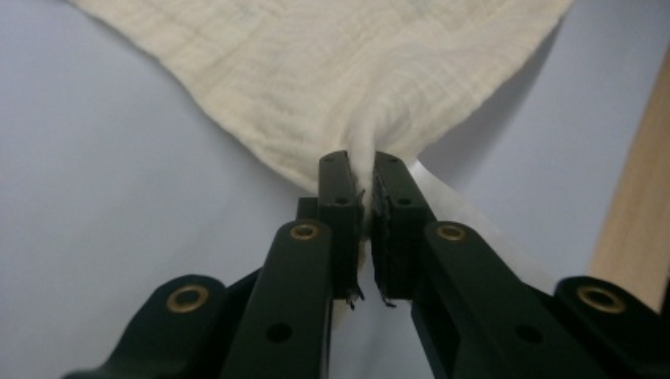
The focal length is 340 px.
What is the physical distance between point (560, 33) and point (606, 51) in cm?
3.0

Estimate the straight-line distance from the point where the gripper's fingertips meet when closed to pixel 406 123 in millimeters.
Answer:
44

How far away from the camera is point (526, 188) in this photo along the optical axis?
0.167m

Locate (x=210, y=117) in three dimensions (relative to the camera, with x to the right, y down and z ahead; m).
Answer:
(-0.058, -0.034, 0.160)

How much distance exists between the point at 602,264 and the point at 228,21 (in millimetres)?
222

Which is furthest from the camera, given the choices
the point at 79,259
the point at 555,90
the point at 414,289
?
the point at 555,90

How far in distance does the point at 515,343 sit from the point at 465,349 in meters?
0.011

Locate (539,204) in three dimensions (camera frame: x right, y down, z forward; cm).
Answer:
(9.9, 0.7, 16.5)

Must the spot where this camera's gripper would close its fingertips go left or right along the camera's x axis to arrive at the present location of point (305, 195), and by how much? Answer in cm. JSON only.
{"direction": "left", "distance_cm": 2.3}

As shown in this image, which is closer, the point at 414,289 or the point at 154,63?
the point at 414,289

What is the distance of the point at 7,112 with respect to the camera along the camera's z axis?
151 millimetres

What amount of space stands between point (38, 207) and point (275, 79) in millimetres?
113

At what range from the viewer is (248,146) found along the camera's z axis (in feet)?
0.502

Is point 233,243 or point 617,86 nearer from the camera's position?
point 233,243

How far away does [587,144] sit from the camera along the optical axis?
183 millimetres

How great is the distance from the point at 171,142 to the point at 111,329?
0.079 meters

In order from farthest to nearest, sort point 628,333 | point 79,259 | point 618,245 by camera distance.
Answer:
point 618,245 → point 79,259 → point 628,333

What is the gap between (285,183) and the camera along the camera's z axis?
0.152 meters

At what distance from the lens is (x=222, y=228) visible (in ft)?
0.470

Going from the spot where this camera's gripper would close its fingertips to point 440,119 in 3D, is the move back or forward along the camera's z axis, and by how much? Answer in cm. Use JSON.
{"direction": "forward", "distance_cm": 3.7}

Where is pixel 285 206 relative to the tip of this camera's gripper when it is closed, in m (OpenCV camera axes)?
(-0.032, 0.005, 0.038)

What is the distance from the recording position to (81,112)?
15.5 cm

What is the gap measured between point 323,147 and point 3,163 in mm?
134

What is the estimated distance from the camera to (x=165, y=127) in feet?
0.516

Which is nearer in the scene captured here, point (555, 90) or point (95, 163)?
point (95, 163)

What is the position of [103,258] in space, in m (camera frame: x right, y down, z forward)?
(-0.091, 0.027, 0.133)

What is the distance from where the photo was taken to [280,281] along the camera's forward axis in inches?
2.40
